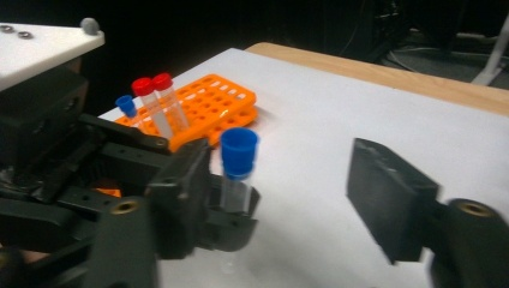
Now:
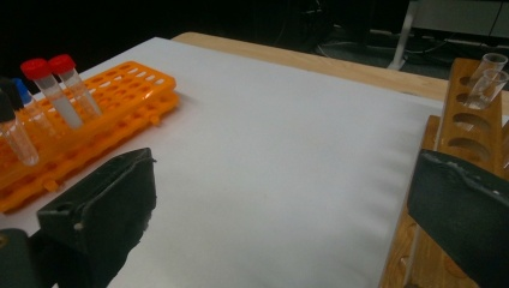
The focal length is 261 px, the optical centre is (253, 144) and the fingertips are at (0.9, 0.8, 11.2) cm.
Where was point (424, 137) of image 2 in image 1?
out of view
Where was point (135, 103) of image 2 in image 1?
[218, 117]
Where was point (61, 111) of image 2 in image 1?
[155, 120]
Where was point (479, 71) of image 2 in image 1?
out of view
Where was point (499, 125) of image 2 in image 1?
out of view
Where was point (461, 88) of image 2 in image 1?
out of view
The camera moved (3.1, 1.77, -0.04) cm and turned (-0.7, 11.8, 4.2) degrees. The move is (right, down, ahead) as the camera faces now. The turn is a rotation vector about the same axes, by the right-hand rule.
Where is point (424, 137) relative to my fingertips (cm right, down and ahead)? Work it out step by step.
In image 1: out of view, so can't triangulate
Estimated depth ≈ 27.8 cm
Right of the camera ≈ 18.4 cm
Down from the camera ≈ -0.8 cm
Offset = (right, down, depth) - fingertips = (18.4, -0.8, 27.8) - (0.9, 0.8, 11.2) = (17.5, -1.6, 16.6) cm
Between the fingers? no
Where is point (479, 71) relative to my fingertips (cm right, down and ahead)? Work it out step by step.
In image 1: out of view, so can't triangulate
Estimated depth ≈ 20.5 cm
Right of the camera ≈ 17.9 cm
Down from the camera ≈ -5.8 cm
Offset = (right, down, depth) - fingertips = (17.9, -5.8, 20.5) - (0.9, 0.8, 11.2) = (17.0, -6.6, 9.3) cm
Between the fingers? no
